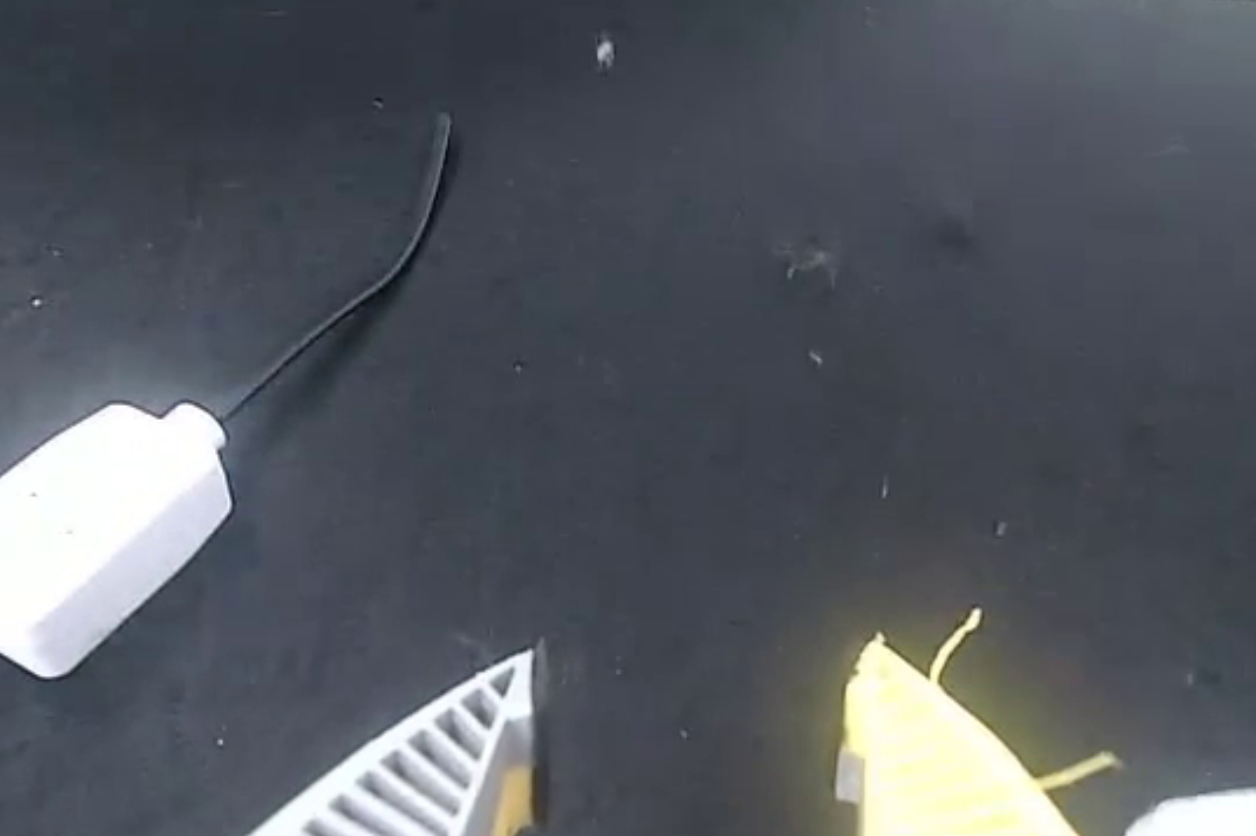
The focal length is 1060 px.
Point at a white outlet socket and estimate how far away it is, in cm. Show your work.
Location: (78, 532)
Opposite edges: (26, 456), (151, 596)
Size in pixels = √((151 − 26)² + (596 − 456)²) = 188 px
Actual size ≈ 3.3 cm
Depth = focal length × actual size ÷ size in pixels = 1060 × 3.3 ÷ 188 = 18.6 cm
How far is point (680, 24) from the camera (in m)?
0.344
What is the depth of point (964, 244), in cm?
28.8
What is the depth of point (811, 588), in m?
0.218
